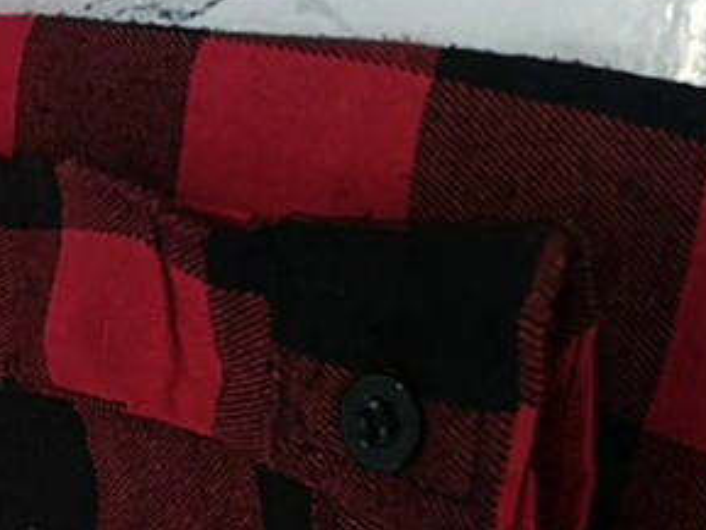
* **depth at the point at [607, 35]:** 113 mm
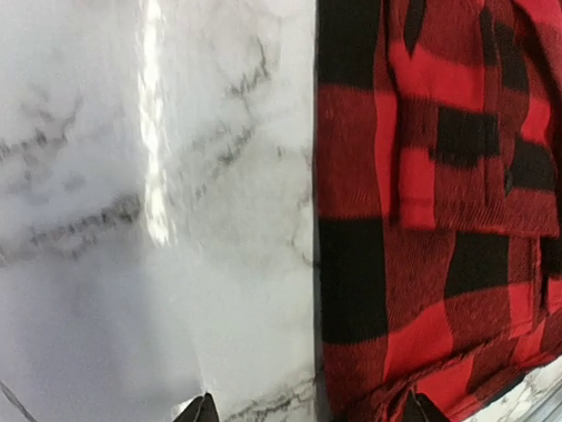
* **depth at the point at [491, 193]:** 112 mm
